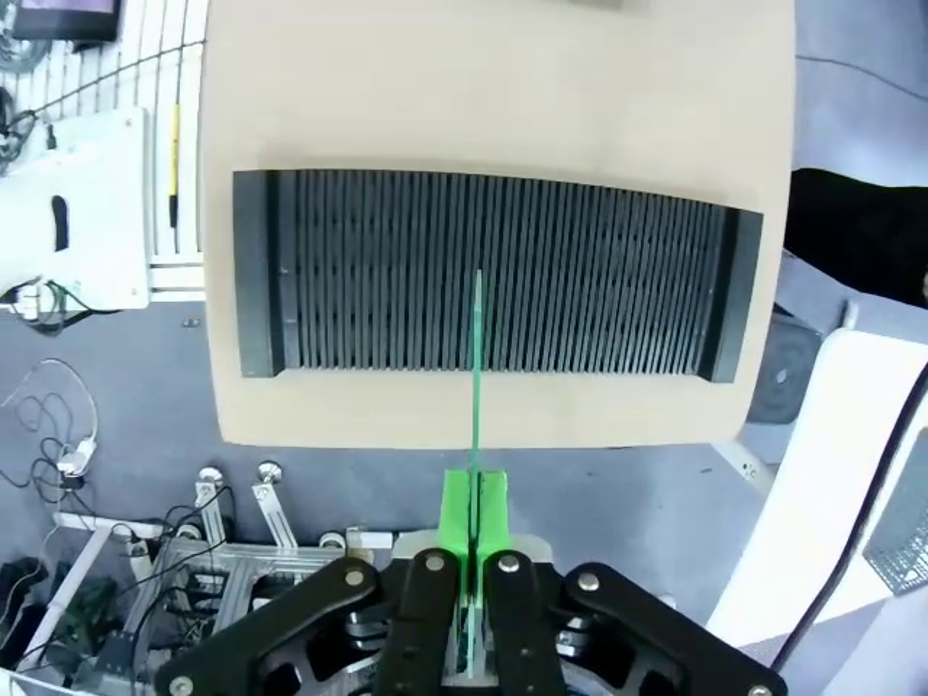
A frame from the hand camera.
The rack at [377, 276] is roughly 179 millimeters across.
